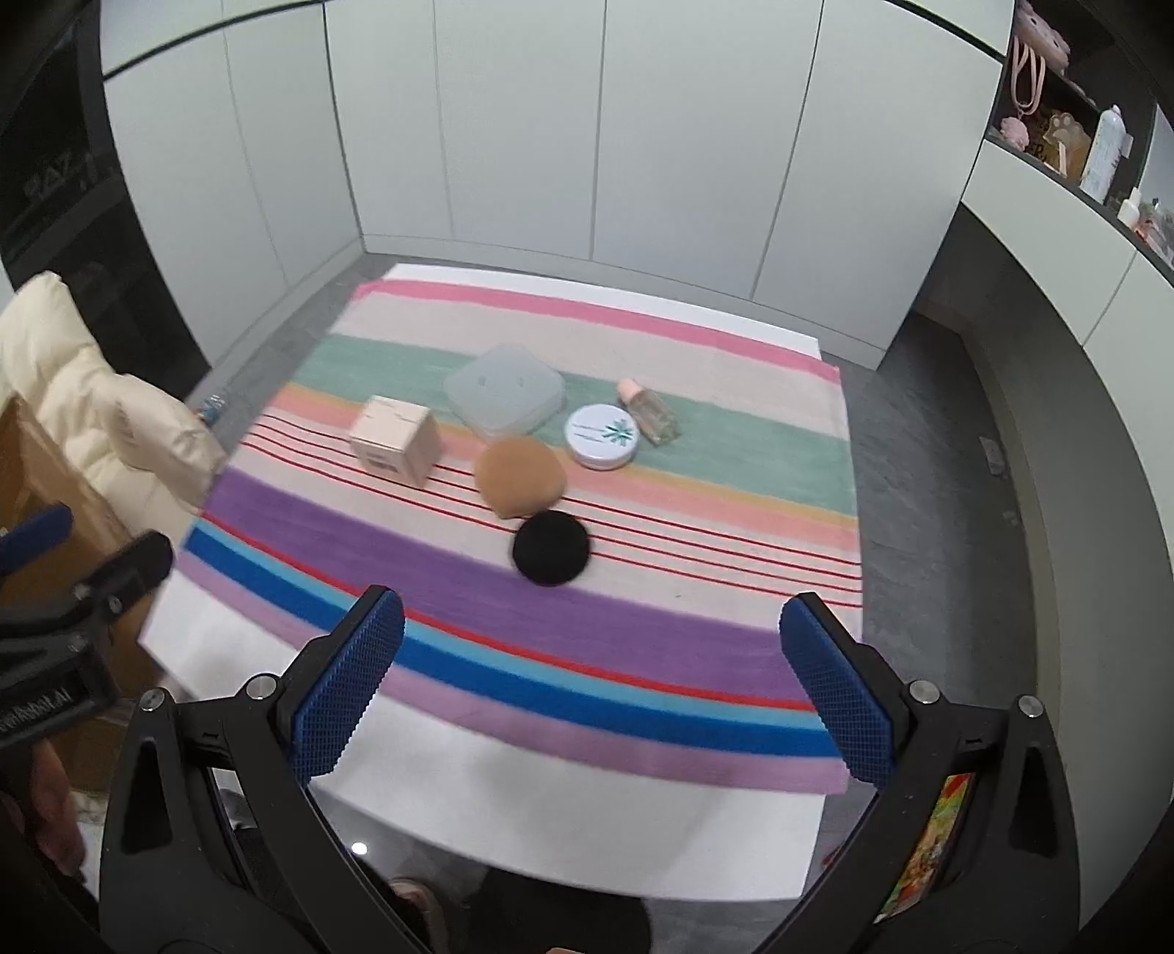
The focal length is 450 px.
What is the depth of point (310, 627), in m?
0.260
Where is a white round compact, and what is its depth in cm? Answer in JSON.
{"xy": [601, 432], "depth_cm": 35.0}
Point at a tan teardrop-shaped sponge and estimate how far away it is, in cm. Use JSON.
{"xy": [519, 478], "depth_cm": 32.6}
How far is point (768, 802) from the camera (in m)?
0.207
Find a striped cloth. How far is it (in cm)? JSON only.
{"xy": [654, 667], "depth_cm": 26.3}
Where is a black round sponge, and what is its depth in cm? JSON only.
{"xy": [552, 544], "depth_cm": 30.0}
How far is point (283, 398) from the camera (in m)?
0.378
